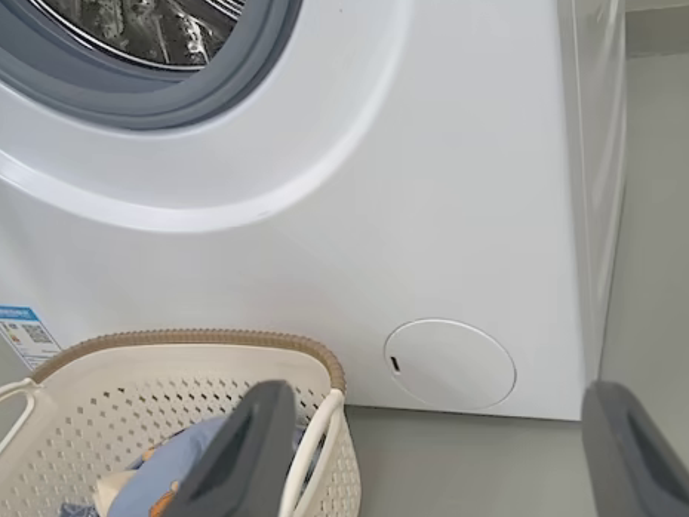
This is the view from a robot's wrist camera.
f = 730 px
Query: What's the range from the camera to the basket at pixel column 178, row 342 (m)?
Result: 0.596 m
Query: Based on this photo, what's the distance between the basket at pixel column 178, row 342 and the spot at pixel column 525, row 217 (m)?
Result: 0.302 m
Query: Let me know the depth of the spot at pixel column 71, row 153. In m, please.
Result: 0.571 m
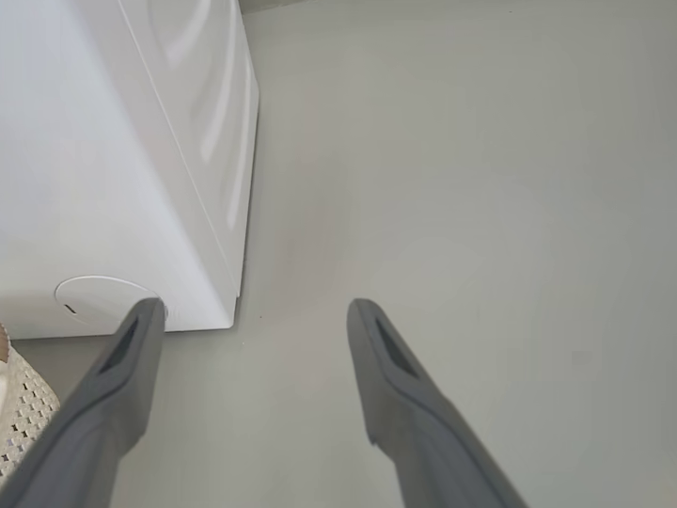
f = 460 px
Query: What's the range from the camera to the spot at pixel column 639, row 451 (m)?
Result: 0.377 m
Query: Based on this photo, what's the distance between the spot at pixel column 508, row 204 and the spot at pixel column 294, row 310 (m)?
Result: 0.253 m
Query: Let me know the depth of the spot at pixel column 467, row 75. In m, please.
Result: 0.689 m
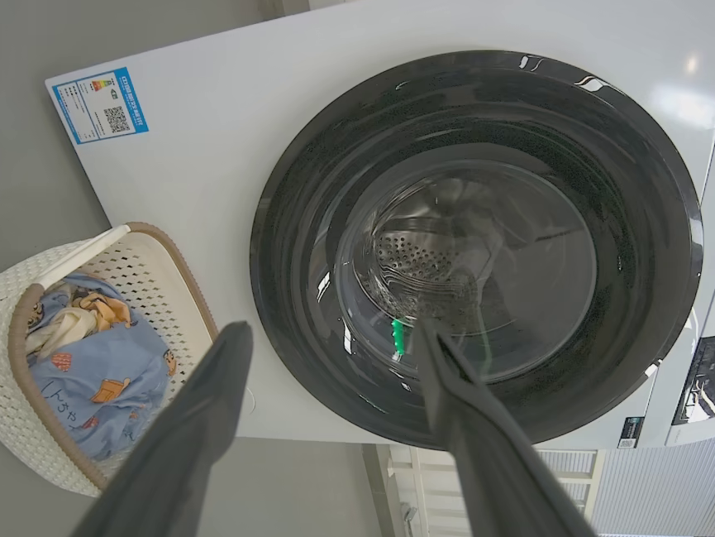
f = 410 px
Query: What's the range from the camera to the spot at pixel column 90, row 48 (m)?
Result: 0.500 m
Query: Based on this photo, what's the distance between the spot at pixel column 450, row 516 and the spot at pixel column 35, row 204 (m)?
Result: 1.991 m
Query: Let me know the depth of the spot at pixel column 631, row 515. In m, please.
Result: 1.805 m
